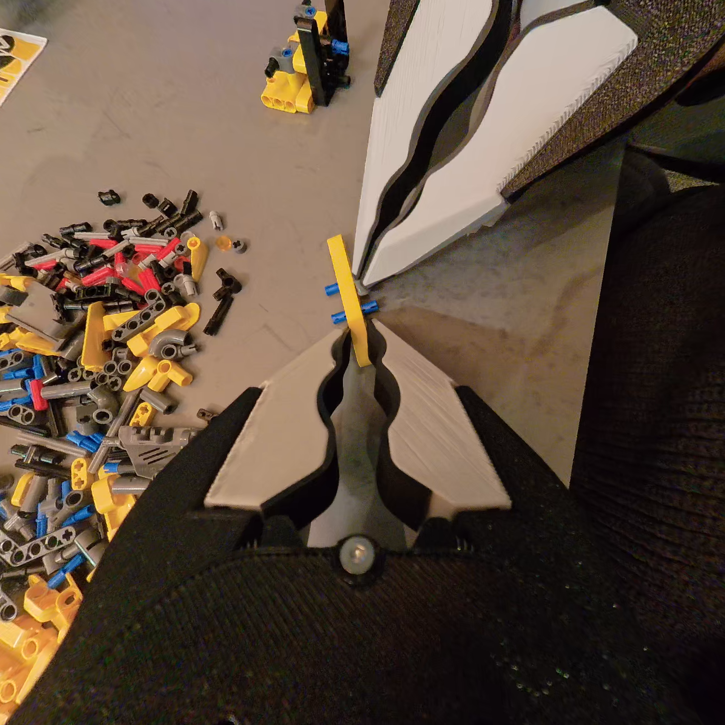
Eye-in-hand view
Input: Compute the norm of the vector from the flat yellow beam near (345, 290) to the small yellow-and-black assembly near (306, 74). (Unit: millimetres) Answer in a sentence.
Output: The straight-line distance between the flat yellow beam near (345, 290) and the small yellow-and-black assembly near (306, 74) is 140mm.
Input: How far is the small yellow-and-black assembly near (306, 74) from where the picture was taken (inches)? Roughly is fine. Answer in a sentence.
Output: Along the camera's viewing axis, the small yellow-and-black assembly near (306, 74) is 7in out.
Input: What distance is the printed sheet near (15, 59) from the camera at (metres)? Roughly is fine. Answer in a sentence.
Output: The printed sheet near (15, 59) has a depth from the camera of 0.22m.
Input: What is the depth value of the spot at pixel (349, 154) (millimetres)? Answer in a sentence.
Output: The camera sees the spot at pixel (349, 154) at a depth of 179mm.
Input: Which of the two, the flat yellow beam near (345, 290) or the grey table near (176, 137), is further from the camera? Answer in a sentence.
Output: Out of the flat yellow beam near (345, 290) and the grey table near (176, 137), the one further from the camera is the grey table.
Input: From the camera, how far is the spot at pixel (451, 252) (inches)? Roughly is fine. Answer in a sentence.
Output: Seen from the camera, the spot at pixel (451, 252) lies at a depth of 6in.
